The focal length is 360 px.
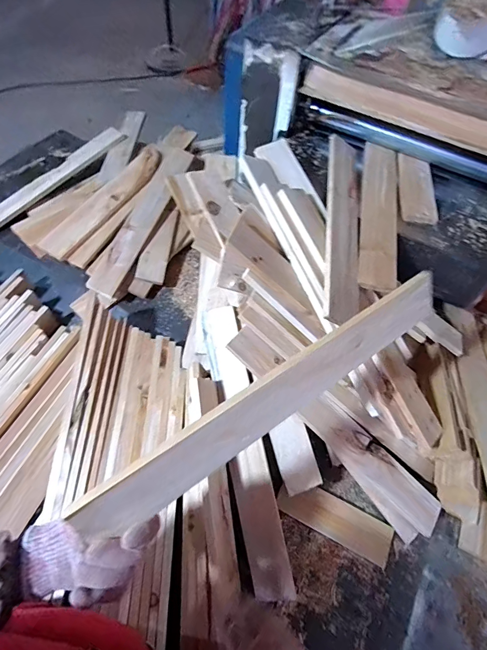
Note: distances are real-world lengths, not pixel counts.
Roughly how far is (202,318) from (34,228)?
519 millimetres

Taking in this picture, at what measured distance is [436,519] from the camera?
65.3 cm

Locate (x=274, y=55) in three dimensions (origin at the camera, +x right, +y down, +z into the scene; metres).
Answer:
(0.064, -0.560, 0.741)

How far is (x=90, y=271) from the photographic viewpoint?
852mm

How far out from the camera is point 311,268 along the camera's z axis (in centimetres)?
61.7

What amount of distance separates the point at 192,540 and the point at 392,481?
14.52 inches

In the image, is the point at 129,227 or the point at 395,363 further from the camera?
the point at 129,227

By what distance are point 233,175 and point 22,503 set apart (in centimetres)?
75.8

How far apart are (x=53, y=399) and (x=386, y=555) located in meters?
0.691

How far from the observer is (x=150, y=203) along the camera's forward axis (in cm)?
93.7

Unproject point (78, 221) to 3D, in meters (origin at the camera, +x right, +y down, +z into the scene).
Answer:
(-0.406, -0.253, 0.875)

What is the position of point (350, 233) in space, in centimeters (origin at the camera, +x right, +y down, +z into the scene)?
(20.4, -17.4, 68.0)

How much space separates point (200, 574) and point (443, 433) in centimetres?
46.1

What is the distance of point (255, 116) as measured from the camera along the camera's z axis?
0.888 m

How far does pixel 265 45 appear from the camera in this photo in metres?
0.726

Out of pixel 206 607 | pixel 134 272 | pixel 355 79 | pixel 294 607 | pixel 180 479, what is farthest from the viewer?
pixel 134 272

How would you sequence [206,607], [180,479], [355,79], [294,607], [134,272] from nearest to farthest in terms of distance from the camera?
[180,479] → [206,607] → [294,607] → [355,79] → [134,272]

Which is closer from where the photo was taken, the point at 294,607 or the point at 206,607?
the point at 206,607

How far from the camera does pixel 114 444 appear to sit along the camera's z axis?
0.651 meters

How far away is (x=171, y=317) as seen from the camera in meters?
0.887

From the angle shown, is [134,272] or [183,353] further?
[134,272]

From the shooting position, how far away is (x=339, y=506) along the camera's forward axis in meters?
0.678

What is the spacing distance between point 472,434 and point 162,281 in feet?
2.422
